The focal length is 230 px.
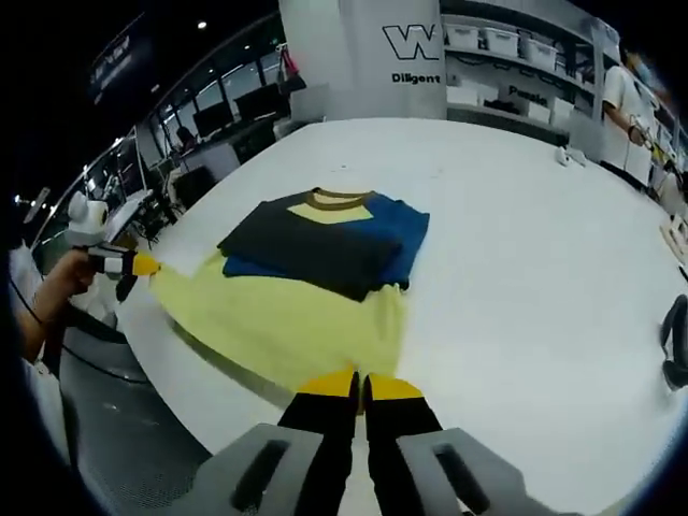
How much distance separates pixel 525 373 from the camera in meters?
0.166

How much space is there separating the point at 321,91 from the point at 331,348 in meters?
2.472

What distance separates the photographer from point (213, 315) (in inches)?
9.08

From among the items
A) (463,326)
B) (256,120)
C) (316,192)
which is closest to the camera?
(463,326)

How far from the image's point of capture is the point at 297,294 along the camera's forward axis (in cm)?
27.3

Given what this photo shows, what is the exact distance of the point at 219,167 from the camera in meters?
1.890

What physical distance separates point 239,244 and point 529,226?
1.632ft

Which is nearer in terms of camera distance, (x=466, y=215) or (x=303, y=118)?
(x=466, y=215)

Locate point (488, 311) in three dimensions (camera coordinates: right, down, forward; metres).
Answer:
(0.149, 0.047, 0.222)

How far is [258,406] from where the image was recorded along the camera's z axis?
188 millimetres

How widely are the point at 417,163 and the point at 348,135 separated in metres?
0.373

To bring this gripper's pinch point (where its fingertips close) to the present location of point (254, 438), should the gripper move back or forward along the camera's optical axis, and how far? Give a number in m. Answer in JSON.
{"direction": "back", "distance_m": 0.075}

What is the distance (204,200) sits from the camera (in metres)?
0.583

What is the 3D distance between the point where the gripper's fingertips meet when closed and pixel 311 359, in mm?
80

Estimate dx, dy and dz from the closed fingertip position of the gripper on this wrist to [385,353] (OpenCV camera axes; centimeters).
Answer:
(1.7, 2.6, 8.2)

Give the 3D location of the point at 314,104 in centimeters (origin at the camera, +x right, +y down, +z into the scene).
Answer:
(-43.8, -171.3, 187.3)

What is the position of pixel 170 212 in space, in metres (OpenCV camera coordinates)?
(-0.783, -0.241, 0.692)

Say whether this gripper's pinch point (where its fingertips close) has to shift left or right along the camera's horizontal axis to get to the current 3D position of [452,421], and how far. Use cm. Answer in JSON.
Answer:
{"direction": "right", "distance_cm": 7.4}

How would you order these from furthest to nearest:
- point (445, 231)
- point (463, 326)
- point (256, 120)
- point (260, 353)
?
point (256, 120), point (445, 231), point (463, 326), point (260, 353)

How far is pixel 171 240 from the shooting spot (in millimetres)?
463

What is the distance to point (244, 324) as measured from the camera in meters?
0.224

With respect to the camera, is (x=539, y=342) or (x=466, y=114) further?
(x=466, y=114)

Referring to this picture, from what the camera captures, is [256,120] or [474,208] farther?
[256,120]

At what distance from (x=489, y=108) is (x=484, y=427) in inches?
84.68

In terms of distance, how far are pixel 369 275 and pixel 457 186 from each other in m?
0.282

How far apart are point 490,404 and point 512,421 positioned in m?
0.033

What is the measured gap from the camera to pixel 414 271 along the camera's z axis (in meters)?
0.276
